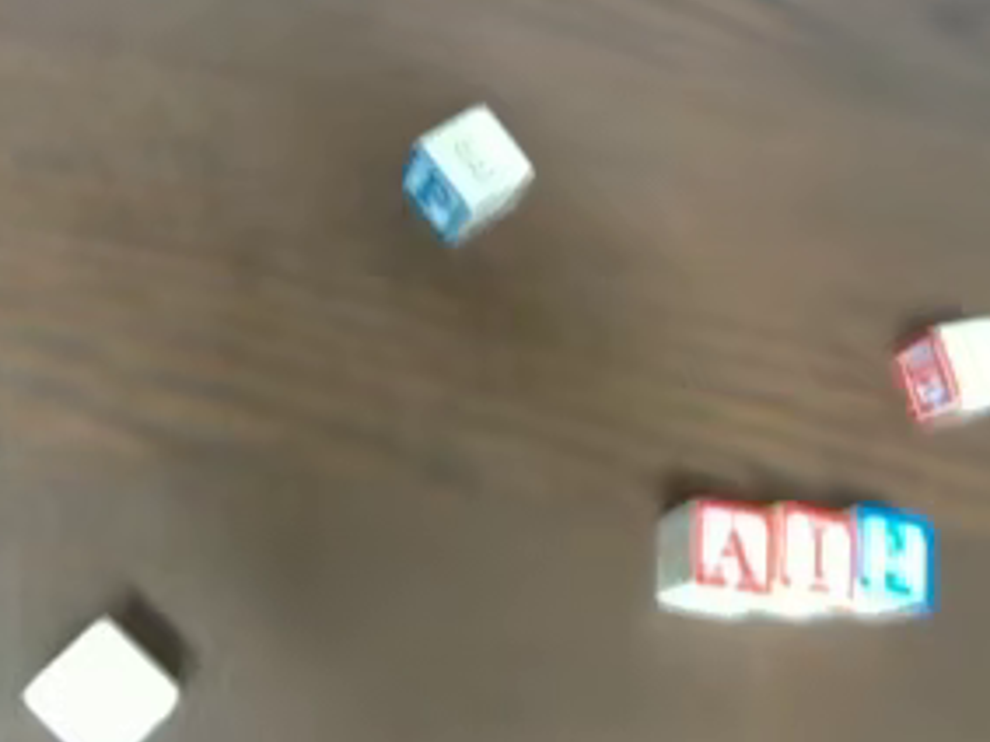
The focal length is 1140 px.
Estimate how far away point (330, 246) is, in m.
0.398
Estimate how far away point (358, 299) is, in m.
0.396
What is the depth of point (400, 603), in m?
0.370
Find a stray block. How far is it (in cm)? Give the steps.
Position in the image: (960, 372)
Edges: (943, 323), (975, 419)
Size in the image = √((975 − 943)² + (419 − 323)²) = 101 px
Real size ≈ 3.9 cm
Depth = focal length × real size / size in the image = 1140 × 3.9 / 101 = 44.0 cm
